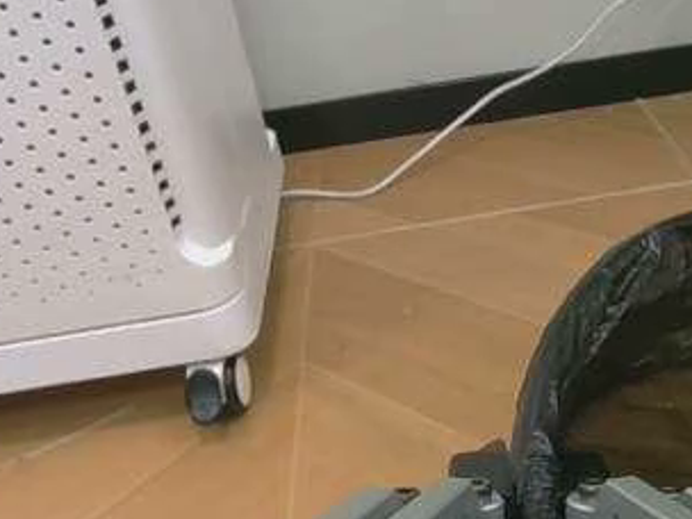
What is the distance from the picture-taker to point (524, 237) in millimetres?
860

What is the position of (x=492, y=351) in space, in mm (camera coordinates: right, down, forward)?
(120, 75, 721)

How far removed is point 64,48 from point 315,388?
1.030 ft

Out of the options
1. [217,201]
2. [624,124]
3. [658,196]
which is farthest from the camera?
[624,124]

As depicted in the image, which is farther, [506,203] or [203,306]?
[506,203]

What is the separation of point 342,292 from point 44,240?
28.7 centimetres

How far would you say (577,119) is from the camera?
1.064 m

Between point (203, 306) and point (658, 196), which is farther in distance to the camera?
point (658, 196)

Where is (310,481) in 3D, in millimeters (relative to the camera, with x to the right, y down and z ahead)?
(-23, 156, 640)

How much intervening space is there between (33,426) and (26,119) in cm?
28.0

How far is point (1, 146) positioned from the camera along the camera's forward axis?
0.603 meters

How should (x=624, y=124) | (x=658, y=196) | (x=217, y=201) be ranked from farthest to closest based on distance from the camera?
(x=624, y=124), (x=658, y=196), (x=217, y=201)

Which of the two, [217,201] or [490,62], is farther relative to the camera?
[490,62]

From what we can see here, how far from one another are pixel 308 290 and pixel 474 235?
6.76 inches

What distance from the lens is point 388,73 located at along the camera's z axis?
42.75 inches

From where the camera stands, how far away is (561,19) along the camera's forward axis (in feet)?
3.421

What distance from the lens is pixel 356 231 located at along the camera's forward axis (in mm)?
937

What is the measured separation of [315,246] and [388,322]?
168mm

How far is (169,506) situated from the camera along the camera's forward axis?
0.648 m

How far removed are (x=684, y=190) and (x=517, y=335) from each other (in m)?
0.281

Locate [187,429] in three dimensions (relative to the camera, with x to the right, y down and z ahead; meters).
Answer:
(-0.119, 0.131, 0.715)

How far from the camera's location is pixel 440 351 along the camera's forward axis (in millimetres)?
735

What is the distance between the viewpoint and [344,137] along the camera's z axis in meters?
1.116
